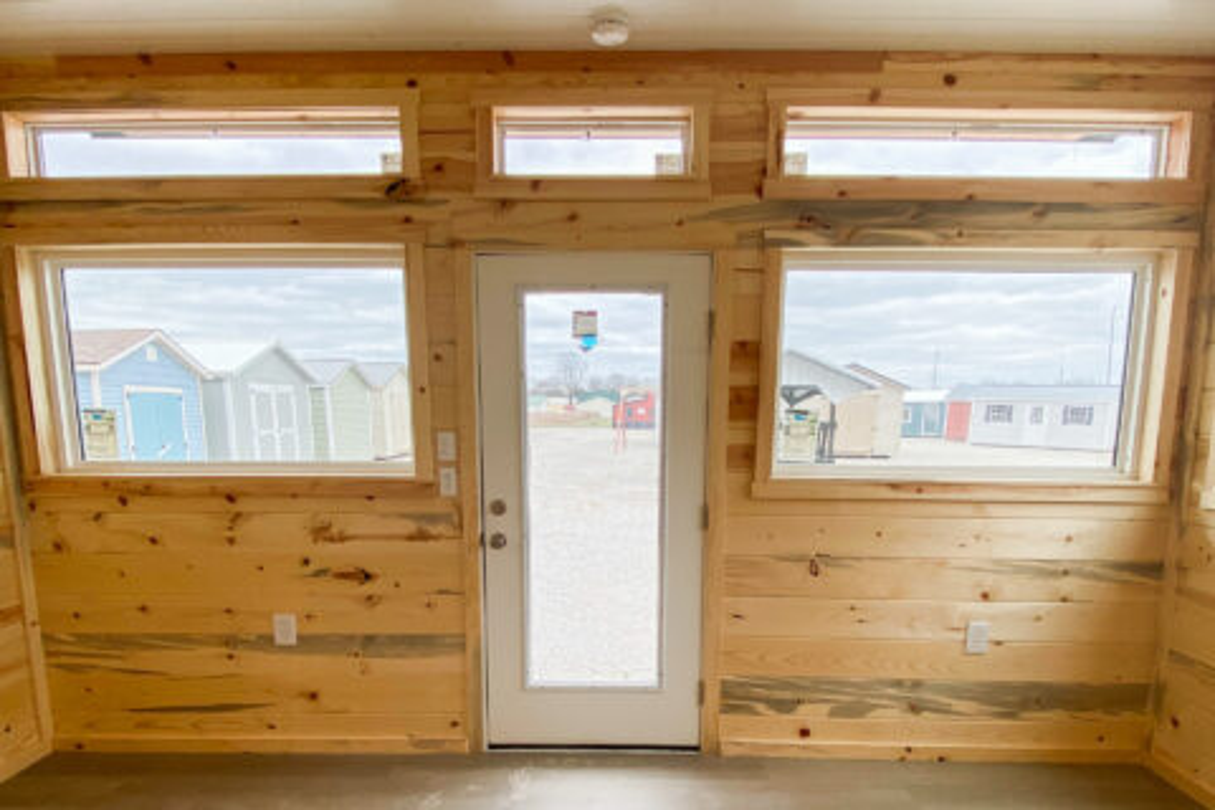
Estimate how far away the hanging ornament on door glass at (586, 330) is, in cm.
177.1
